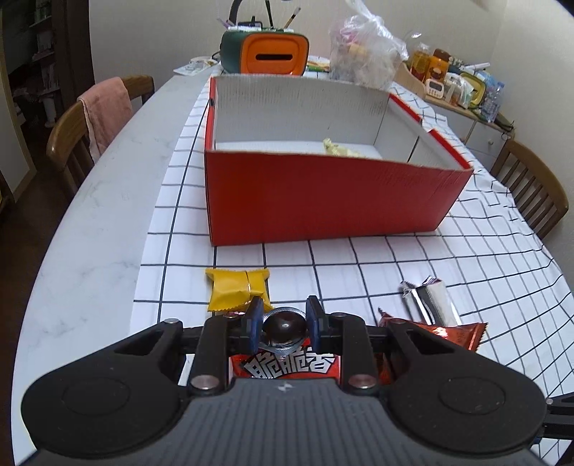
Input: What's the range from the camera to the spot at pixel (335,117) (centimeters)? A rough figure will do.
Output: 39 centimeters from the camera.
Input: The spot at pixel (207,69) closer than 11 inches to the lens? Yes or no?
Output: No
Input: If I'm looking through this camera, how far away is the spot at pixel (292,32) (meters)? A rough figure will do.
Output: Roughly 0.51 meters.
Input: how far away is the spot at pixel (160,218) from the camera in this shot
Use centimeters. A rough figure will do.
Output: It's 27 centimeters away.
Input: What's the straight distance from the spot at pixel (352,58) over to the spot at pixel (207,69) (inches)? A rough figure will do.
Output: Approximately 17 inches.
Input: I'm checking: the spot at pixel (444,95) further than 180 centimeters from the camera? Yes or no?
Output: No
